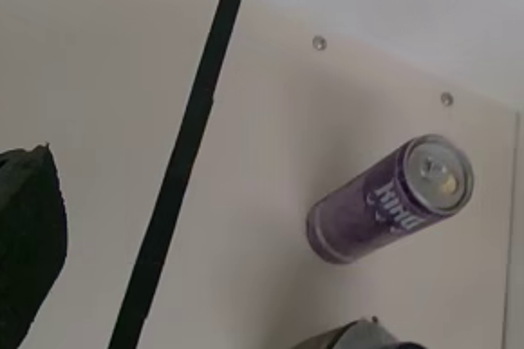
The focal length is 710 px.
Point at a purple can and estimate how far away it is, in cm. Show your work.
Location: (418, 187)
Edges: (372, 167), (405, 235)
Apparent size = sqrt((405 - 372)**2 + (235 - 167)**2) = 76 px
True size ~ 5.1 cm
Depth = focal length * true size / apparent size = 710 * 5.1 / 76 = 47.6 cm
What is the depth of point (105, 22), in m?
0.559
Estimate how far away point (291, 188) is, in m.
0.580
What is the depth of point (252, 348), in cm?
51.5
